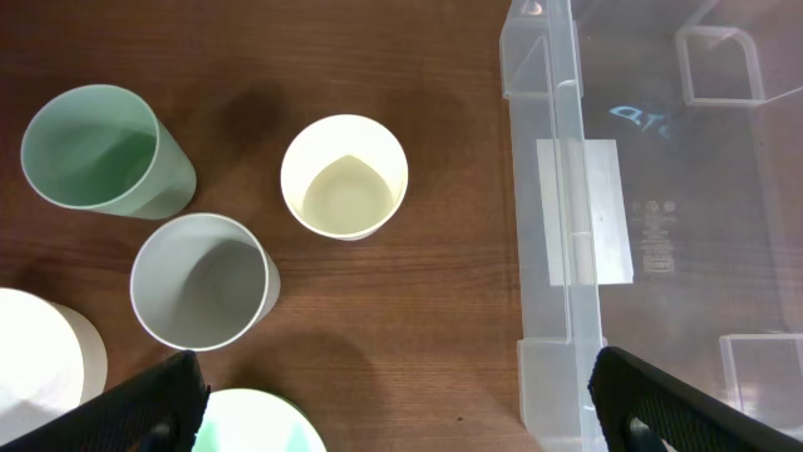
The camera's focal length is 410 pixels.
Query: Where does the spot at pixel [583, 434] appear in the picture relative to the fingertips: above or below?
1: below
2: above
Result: 1
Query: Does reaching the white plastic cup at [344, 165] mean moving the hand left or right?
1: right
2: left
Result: 2
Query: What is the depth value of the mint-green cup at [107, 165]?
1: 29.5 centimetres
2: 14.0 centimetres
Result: 1
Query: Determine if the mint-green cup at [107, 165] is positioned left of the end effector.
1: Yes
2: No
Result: 1
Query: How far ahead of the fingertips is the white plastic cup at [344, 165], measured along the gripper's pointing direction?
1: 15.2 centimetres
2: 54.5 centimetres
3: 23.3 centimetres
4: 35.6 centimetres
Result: 3
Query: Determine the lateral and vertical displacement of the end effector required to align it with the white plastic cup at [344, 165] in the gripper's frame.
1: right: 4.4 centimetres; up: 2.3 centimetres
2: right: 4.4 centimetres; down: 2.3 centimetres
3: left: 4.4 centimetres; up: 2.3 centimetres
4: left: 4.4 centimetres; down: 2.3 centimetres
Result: 4
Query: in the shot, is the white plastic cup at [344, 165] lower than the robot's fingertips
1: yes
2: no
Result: 2
